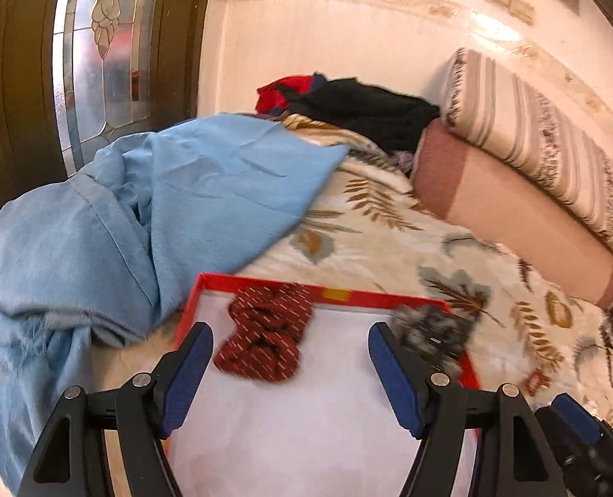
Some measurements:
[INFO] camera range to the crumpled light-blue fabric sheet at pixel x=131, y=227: 22.9 cm
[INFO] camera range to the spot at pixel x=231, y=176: 39.8 cm
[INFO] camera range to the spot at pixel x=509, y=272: 41.3 cm
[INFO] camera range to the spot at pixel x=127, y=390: 5.9 cm
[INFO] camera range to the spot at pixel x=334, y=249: 33.2 cm
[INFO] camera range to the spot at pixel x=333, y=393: 18.5 cm
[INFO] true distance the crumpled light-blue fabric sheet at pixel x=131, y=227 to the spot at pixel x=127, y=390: 22.2 cm
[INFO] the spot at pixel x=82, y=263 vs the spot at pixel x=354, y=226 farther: The spot at pixel x=354, y=226
